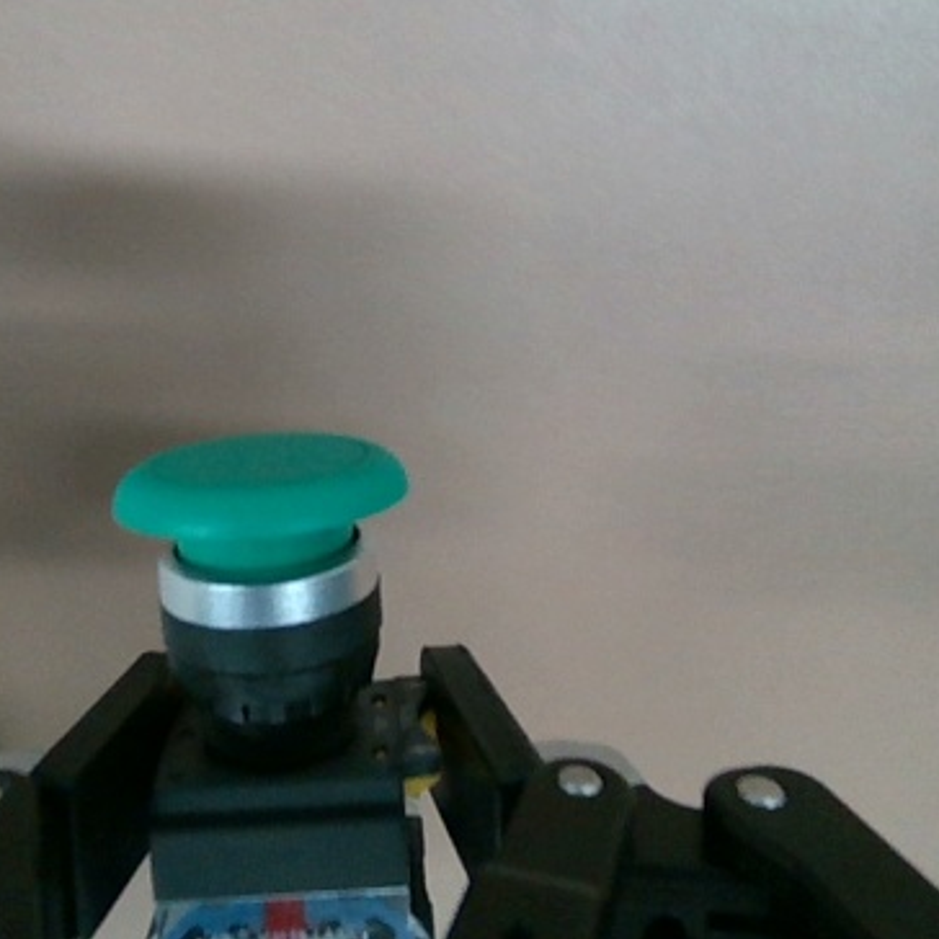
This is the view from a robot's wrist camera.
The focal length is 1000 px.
(1) Can I get the width of the green-capped button at (251,504)?
A) 62 mm
B) 21 mm
C) 12 mm
D) 36 mm
Solution: D) 36 mm
(2) How far into the scene is the green-capped button at (251,504), counting from the camera?
A) 125 mm
B) 83 mm
Solution: A) 125 mm
